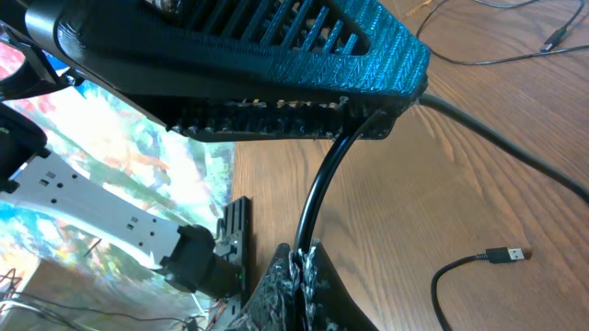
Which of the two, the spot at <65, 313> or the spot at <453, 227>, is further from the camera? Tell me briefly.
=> The spot at <65, 313>, I'd say.
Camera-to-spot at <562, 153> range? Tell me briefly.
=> The depth is 36.5 centimeters.
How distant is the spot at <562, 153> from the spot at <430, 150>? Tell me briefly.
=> Straight line: 16.1 centimeters.
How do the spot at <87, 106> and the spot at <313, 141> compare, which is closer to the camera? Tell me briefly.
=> The nearer one is the spot at <313, 141>.
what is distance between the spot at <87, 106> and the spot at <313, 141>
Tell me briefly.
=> Close to 70.2 centimeters.
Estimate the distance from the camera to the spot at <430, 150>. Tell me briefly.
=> The depth is 48.1 centimeters.
